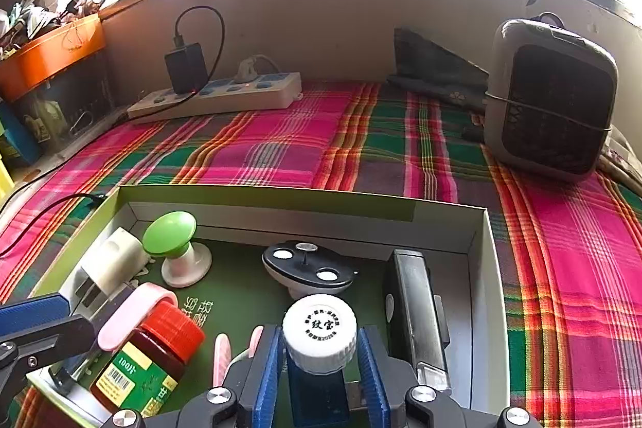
Input: Not the length, the width: how wide is the white cap at x=320, y=324? Answer in a sentence.
Output: For the white cap at x=320, y=324, the width is 2.6 centimetres.
Input: Give the depth of the white cap at x=320, y=324 relative to the camera. Answer in a sentence.
Output: Measured from the camera, the white cap at x=320, y=324 is 11.3 centimetres away.
